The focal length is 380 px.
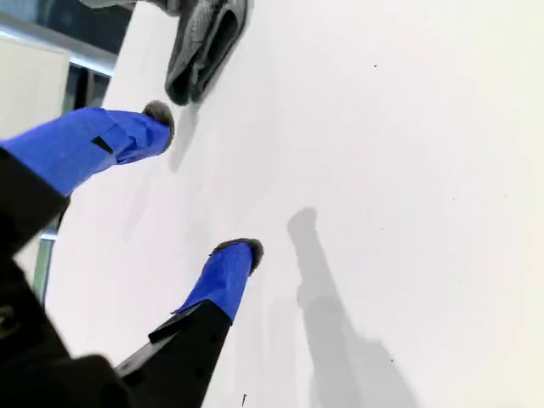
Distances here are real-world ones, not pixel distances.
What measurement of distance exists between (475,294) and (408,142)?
51 millimetres

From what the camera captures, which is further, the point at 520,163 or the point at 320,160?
the point at 320,160

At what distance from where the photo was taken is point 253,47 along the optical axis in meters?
0.22

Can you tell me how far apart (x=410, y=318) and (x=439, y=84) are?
0.07m

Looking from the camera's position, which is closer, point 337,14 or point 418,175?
point 418,175

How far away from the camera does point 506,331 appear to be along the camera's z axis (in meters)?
0.09

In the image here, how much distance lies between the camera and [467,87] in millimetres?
112

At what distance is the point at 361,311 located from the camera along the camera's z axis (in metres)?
0.12

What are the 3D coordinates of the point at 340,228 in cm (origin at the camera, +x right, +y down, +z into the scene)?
(2.3, 0.9, 13.8)

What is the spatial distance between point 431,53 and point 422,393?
0.10m

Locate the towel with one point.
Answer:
(201, 44)

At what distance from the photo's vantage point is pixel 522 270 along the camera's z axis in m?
0.09

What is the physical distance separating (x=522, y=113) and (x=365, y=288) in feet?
0.22

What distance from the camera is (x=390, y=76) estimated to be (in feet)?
0.45

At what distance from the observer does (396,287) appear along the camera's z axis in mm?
115

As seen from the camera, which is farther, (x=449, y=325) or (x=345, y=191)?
(x=345, y=191)

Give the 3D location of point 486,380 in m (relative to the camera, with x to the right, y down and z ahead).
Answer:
(0.050, 0.042, 0.091)

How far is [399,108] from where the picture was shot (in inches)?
5.12
